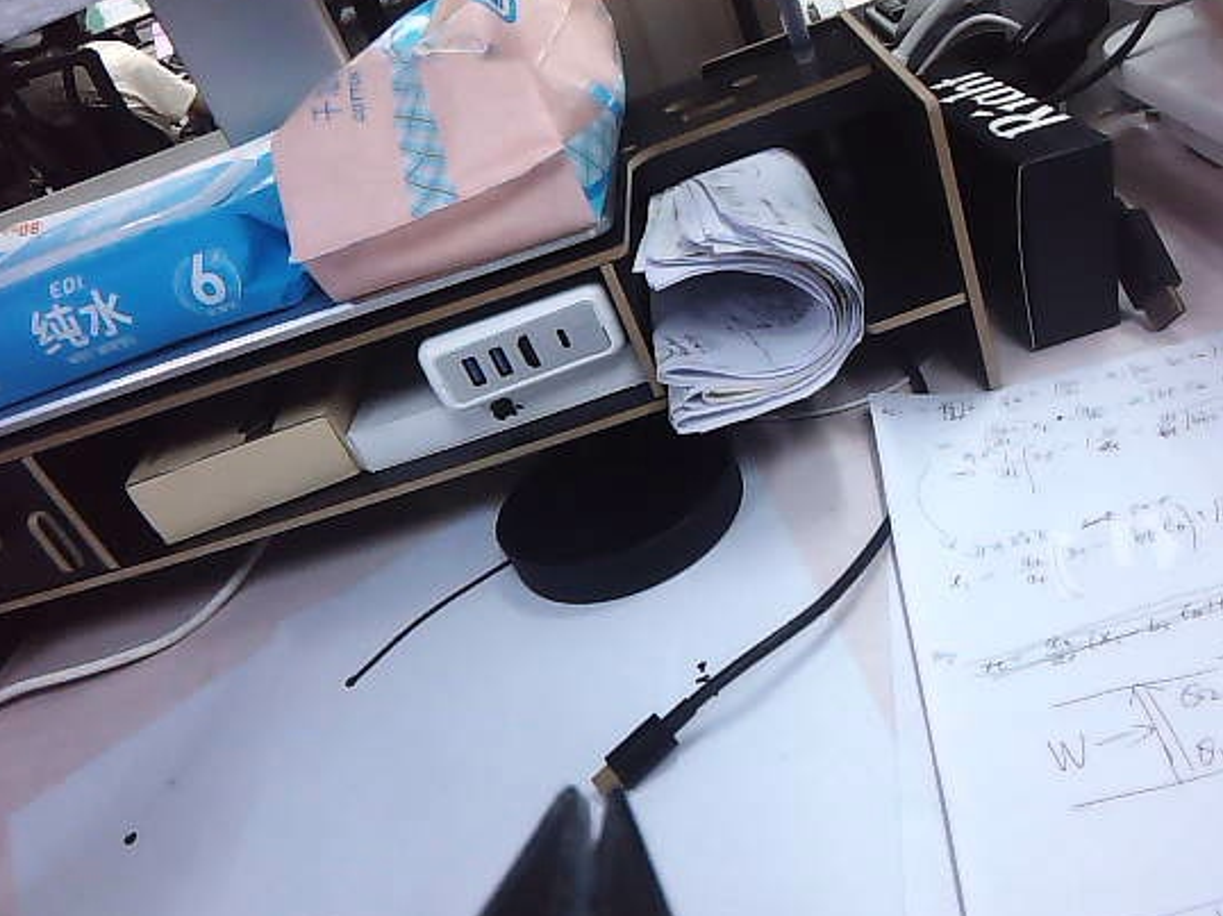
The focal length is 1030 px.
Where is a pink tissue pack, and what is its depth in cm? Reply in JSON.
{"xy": [453, 153], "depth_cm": 36.0}
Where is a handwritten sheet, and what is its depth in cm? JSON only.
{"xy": [1155, 548], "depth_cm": 31.1}
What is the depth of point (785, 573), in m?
0.358
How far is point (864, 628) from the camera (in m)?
0.323
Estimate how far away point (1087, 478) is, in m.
0.347
